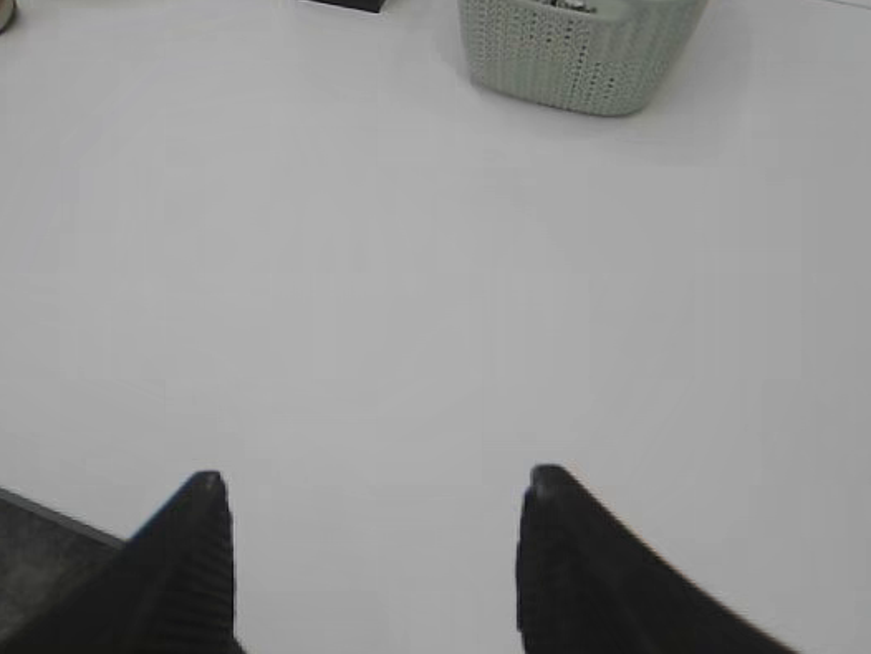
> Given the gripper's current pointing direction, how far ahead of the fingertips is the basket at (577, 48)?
0.406 metres
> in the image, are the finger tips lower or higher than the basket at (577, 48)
lower
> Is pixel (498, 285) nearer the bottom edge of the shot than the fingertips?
no
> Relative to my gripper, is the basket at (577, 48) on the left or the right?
right
